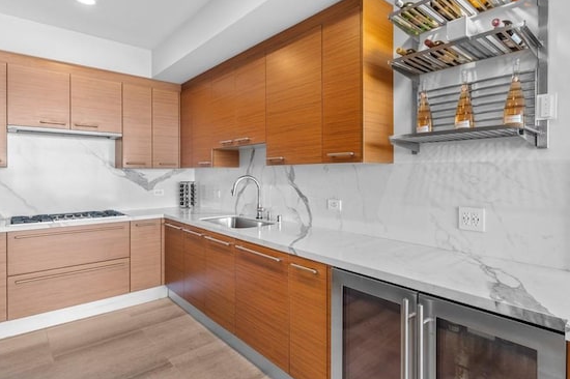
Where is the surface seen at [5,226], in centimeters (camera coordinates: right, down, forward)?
(-222, 29, 276)

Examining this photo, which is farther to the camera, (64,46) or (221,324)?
(64,46)

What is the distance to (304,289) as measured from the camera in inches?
72.5

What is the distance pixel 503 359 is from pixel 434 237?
79cm

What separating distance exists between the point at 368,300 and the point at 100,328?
2.47 m

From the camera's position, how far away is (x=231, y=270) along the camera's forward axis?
244 centimetres

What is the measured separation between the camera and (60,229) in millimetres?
2978

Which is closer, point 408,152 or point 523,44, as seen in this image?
point 523,44

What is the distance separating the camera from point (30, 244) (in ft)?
9.35

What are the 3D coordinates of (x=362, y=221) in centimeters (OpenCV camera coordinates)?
(52, 21, 222)

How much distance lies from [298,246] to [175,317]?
183 centimetres

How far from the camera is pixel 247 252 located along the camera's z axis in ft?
7.38

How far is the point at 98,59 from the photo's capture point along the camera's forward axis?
135 inches

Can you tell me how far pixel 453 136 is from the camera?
5.19 feet

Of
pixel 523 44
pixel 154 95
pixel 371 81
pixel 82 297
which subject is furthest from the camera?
pixel 154 95

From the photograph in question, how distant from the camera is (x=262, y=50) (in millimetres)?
2583

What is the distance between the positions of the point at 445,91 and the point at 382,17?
590 mm

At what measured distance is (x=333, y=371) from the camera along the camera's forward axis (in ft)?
5.61

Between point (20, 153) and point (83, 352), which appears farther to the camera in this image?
point (20, 153)

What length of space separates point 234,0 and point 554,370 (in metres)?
2.54

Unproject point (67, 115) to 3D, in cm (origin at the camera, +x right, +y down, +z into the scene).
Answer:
(-204, -70, 321)

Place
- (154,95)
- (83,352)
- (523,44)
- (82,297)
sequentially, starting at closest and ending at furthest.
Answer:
(523,44) < (83,352) < (82,297) < (154,95)

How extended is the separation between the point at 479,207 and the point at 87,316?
131 inches
